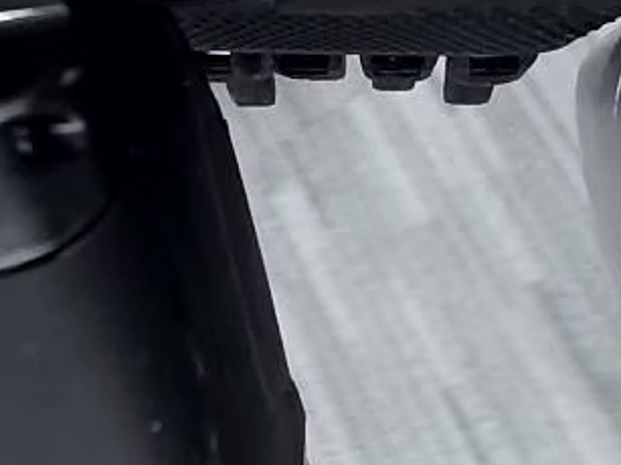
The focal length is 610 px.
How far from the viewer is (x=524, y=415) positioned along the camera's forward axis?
0.569 meters

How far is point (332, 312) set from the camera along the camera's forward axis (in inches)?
24.88

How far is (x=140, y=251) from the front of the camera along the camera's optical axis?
0.050 m

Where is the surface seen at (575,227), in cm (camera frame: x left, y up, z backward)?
(-24.1, 0.5, -55.8)

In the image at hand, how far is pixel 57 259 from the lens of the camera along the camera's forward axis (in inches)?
1.80

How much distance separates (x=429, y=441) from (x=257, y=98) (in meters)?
0.543

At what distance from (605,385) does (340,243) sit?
0.898ft

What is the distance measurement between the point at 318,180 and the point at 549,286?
0.810ft

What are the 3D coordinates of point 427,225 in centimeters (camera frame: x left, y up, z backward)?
(-11.6, 0.7, -60.2)

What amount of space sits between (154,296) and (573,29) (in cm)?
5.8

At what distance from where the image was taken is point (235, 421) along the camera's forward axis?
0.062m

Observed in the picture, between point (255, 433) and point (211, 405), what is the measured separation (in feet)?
0.036

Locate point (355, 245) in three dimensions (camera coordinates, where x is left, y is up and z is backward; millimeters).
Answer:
(-46, -14, -626)

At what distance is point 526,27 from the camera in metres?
0.071

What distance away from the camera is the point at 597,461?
1.802ft

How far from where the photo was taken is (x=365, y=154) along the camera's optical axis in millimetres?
625

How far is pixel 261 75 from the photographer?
0.346ft

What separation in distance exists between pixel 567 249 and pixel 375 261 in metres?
0.180
